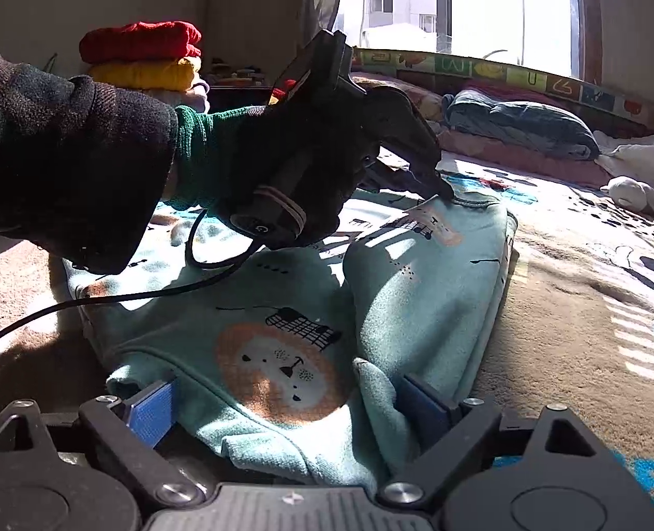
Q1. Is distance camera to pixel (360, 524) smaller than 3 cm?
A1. No.

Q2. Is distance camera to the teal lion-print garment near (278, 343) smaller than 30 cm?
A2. Yes.

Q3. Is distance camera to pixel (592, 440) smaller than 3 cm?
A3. No.

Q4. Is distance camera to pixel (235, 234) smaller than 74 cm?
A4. Yes.

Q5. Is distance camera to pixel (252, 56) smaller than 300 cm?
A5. Yes.

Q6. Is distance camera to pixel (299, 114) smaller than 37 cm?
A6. Yes.

